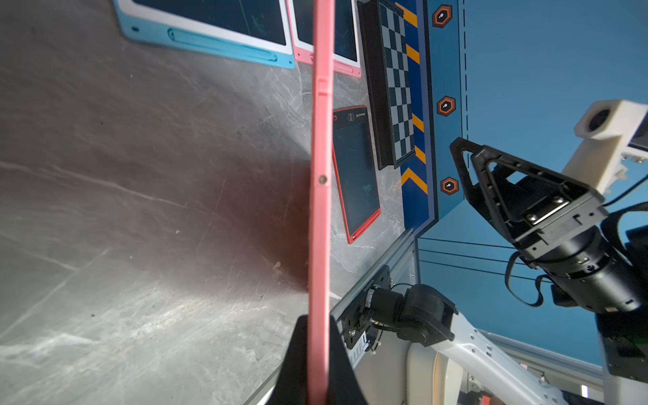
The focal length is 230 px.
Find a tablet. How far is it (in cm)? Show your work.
Pixel: (354, 166)
Opposite edges: (346, 108), (363, 232)
Size in the image = √((363 - 346)² + (232 - 108)²) = 125 px
Physical size ≈ 22.6 cm
Depth = focal length × physical size / size in the image = 230 × 22.6 / 125 = 41.6 cm
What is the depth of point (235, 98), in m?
0.24
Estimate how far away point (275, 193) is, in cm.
28.6
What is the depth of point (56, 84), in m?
0.15
